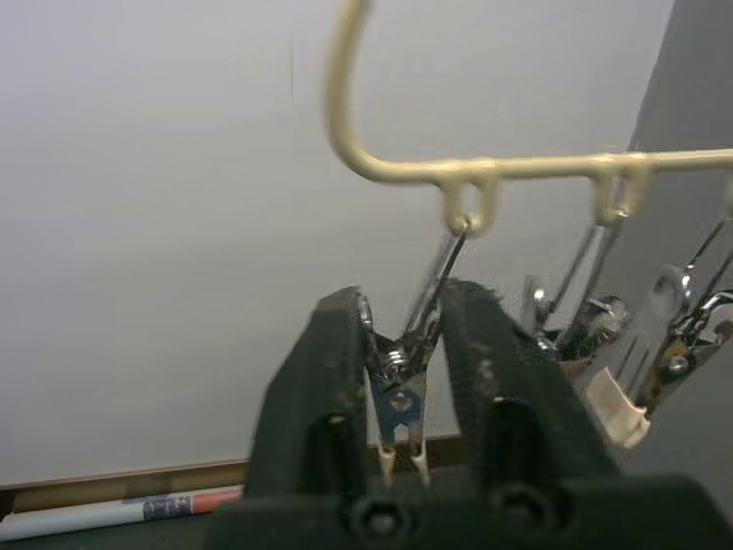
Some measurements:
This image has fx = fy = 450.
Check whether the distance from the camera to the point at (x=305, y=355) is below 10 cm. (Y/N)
Y
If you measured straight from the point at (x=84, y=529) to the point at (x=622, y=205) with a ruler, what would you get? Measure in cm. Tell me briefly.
Approximately 114 cm.
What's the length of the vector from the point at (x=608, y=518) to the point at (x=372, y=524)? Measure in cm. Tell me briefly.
Straight line: 2 cm.
